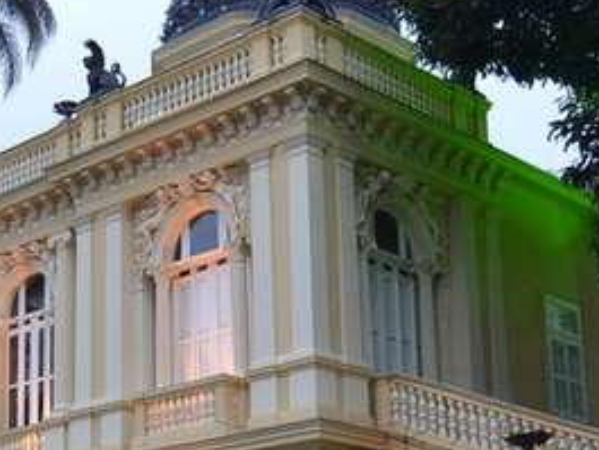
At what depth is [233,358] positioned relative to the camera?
2248 centimetres

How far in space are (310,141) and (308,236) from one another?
1.34 m

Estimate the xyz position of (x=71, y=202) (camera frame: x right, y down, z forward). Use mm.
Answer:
(-3632, -371, 25601)

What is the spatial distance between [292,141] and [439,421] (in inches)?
170

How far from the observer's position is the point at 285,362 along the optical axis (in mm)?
21252

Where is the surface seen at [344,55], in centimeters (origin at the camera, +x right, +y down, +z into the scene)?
(62, -238, 2319)

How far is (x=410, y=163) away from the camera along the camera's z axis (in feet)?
79.2

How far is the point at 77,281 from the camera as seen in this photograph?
2491cm

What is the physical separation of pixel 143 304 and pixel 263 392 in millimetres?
3193

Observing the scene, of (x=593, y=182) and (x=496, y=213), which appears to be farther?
(x=496, y=213)

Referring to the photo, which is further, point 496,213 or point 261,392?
point 496,213

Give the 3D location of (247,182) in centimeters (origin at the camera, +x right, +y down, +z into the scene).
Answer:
(-74, -60, 2289)

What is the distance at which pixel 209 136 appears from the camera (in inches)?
916

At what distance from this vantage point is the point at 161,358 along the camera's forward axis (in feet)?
77.3

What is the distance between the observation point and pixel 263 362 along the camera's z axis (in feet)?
71.0

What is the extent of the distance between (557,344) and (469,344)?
272 cm

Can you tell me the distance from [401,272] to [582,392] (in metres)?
4.64

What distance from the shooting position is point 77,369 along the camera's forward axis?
24.3 metres

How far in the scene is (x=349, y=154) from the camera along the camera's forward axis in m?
22.8

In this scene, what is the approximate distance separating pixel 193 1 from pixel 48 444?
25.4 feet
